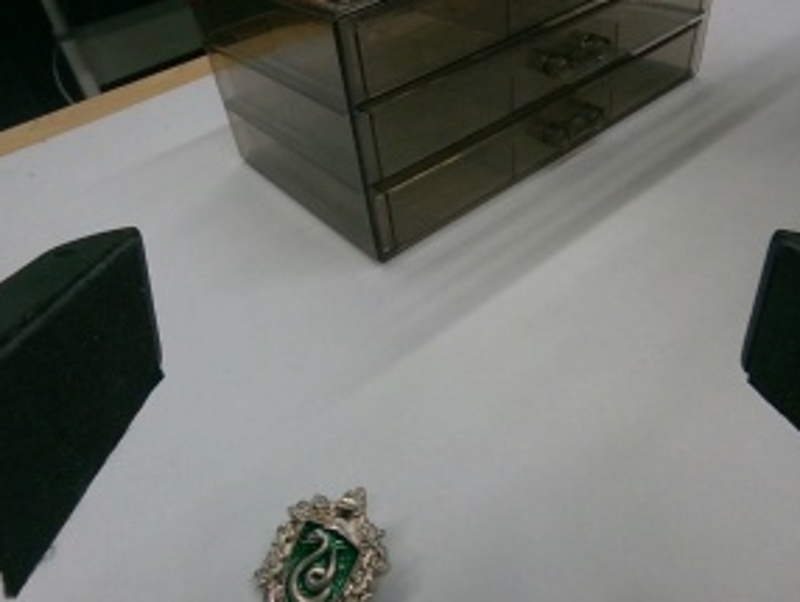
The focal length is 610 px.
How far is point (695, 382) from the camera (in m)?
0.20
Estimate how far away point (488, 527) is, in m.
0.17
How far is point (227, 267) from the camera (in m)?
0.28
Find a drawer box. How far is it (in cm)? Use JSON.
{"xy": [423, 63], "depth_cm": 23.0}
